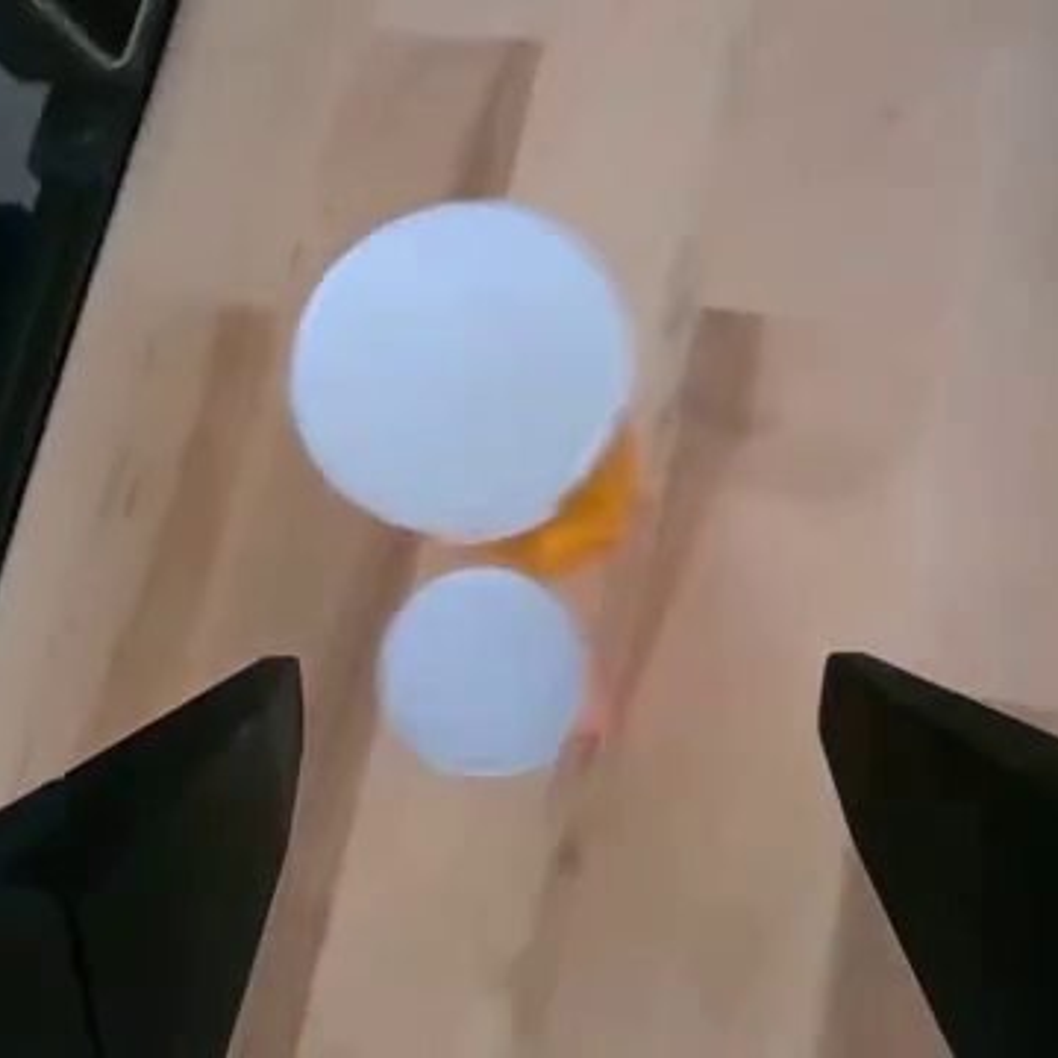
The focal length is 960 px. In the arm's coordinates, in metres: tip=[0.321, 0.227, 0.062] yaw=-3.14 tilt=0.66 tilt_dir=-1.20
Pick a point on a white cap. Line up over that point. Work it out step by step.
White cap: pixel (459, 380)
Spot straight below the gripper: (577, 693)
Error right in the picture ~ -0.012 m
Error up in the picture ~ 0.037 m
Picture right, in the arm's axes = (cos(yaw), sin(yaw)) = (cos(-3.14), sin(-3.14)) = (-1.000, -0.002)
Picture up, in the arm's axes = (-sin(yaw), cos(yaw)) = (0.002, -1.000)
Move = error right * picture right + error up * picture up = -0.012 * (-1.000, -0.002) + 0.037 * (0.002, -1.000) = (0.012, -0.037) m
Goal = tip + move = (0.321, 0.227) + (0.012, -0.037) = (0.333, 0.190) m
Length of the move = sqrt(0.012**2 + (-0.037)**2) = 0.039 m
Lined up before moving (within 0.02 m)? 0.039 >= 0.02, so no
